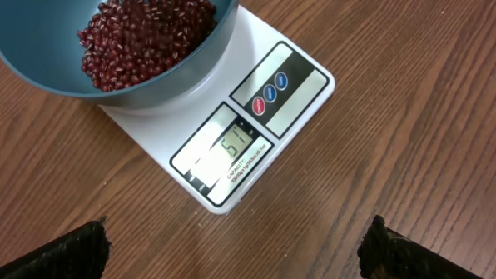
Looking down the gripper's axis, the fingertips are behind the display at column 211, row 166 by 11.5 cm.
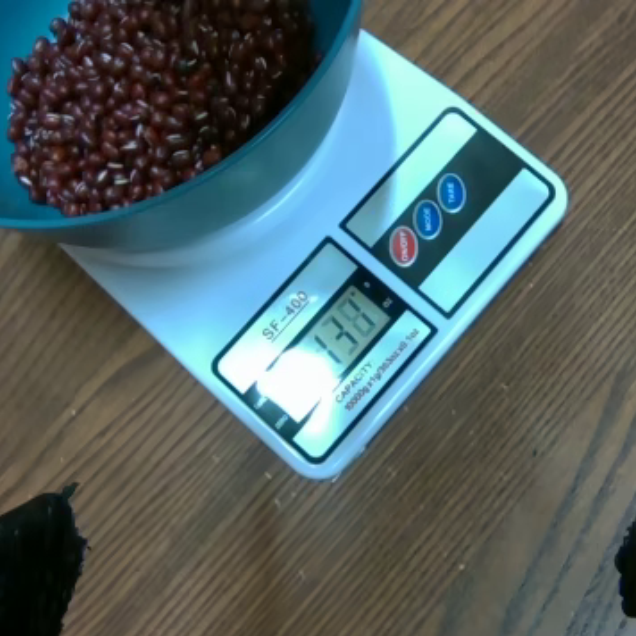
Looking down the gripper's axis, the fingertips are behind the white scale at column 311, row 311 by 12.9 cm.
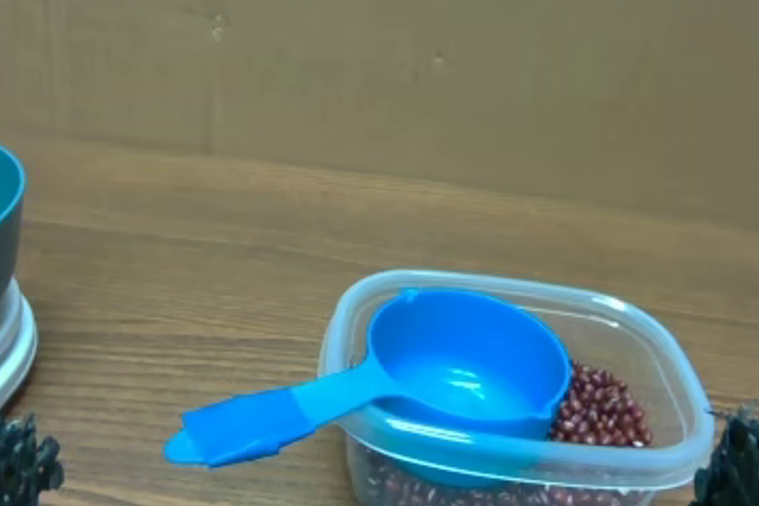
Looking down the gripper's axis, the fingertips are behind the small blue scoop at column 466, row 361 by 19.8 cm.
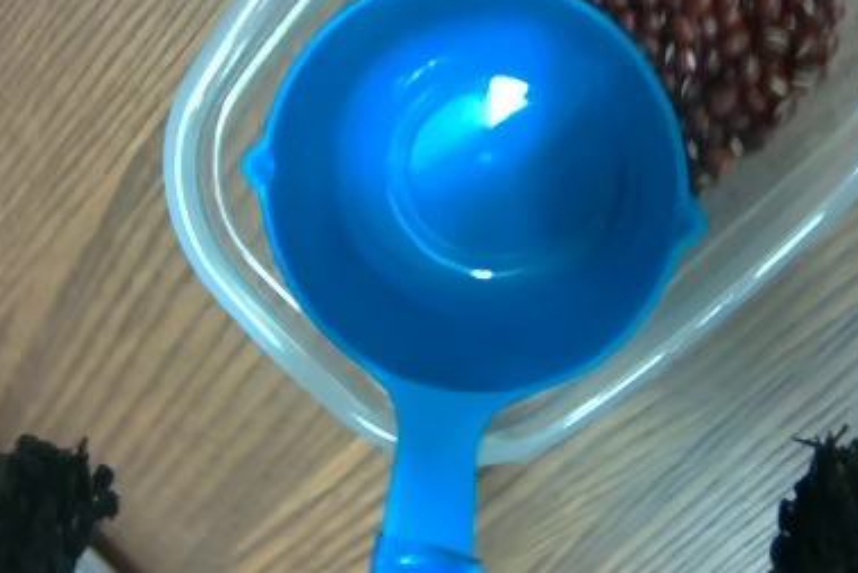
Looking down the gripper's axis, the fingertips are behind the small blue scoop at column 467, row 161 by 9.8 cm.
